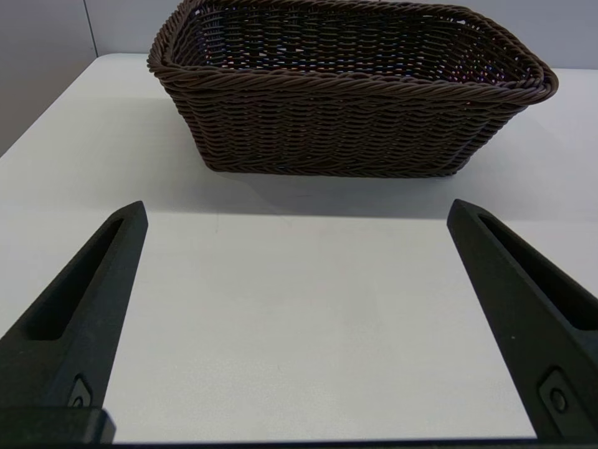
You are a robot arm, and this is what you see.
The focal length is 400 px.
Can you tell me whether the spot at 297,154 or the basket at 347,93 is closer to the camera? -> The basket at 347,93 is closer to the camera.
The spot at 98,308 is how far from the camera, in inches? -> About 3.2 inches from the camera.
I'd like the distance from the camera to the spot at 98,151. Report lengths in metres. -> 0.368 metres or so.
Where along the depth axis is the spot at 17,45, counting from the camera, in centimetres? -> Approximately 55.5 centimetres.
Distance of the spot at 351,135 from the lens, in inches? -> Depth: 12.4 inches.
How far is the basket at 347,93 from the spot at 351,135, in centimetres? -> Best guess: 4.8 centimetres.
